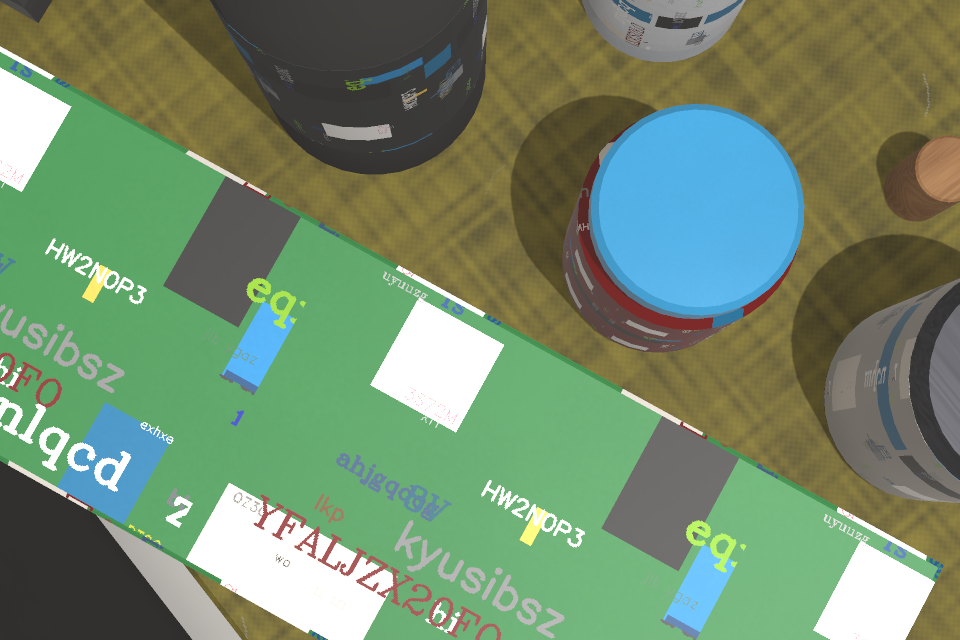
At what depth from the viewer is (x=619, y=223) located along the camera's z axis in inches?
18.17

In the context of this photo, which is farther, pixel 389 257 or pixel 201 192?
pixel 389 257

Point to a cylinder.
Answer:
(925, 180)

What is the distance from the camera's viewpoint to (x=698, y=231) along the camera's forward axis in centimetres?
46.1

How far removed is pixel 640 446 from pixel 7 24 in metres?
0.40

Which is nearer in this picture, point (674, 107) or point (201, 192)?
point (201, 192)

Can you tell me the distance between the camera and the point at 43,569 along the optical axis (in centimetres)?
112.9

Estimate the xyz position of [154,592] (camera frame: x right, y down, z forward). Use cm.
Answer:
(-26.3, 22.0, 137.9)

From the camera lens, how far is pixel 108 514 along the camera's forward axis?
0.827 feet

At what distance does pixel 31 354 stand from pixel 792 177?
26.1 cm

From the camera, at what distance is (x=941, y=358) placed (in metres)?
0.45

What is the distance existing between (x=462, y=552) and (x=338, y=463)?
0.89 inches

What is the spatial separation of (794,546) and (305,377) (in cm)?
7.6

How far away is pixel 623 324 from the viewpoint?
512 mm

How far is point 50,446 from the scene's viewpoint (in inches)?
9.96

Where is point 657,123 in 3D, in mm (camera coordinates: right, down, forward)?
(48, -53, 464)

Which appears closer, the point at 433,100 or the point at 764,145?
the point at 764,145

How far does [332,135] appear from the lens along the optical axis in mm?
517
